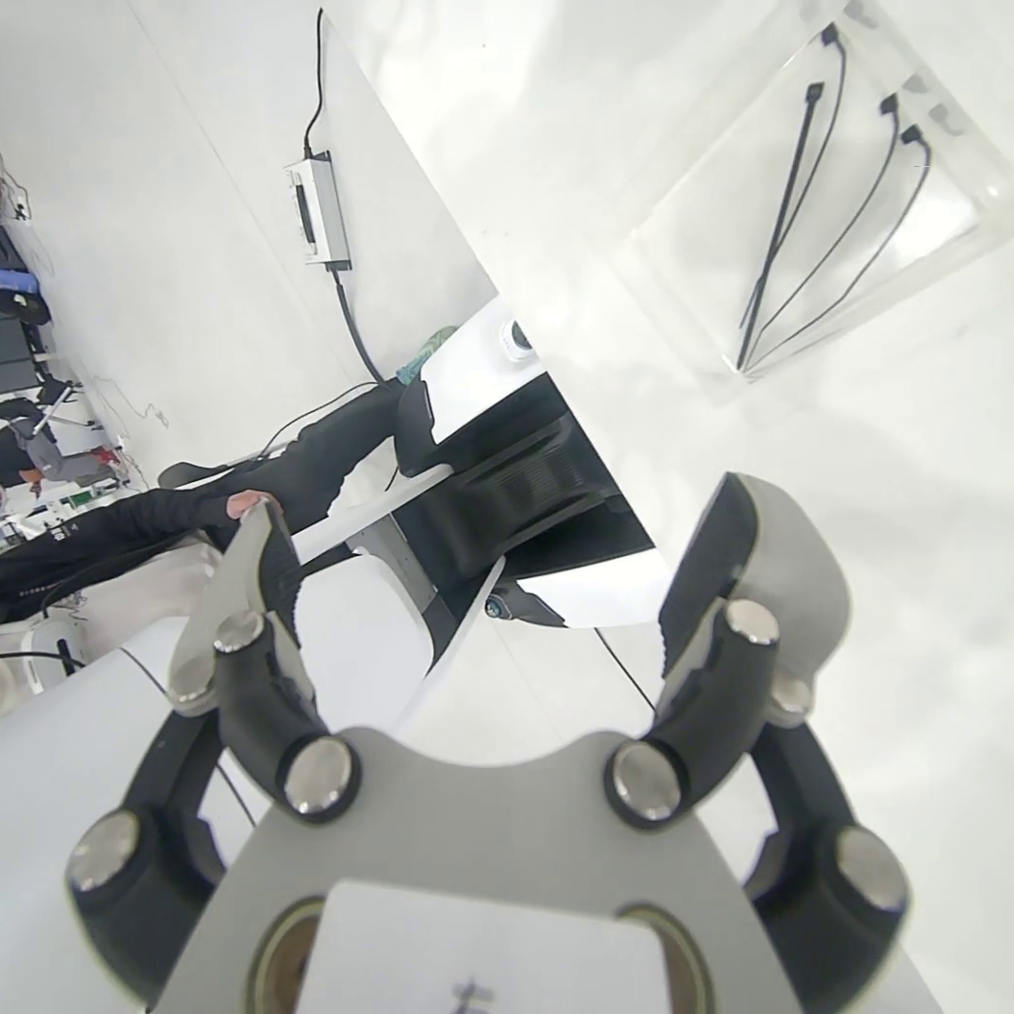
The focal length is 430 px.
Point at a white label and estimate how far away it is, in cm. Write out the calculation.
Location: (392, 949)
Opposite edges: (314, 947), (661, 947)
Size in the image = 661 - 314 = 347 px
True size ≈ 3.5 cm
Depth = focal length × true size / size in the image = 430 × 3.5 / 347 = 4.3 cm
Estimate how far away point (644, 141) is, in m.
0.187
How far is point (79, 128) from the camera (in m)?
1.994
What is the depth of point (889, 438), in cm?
17.7
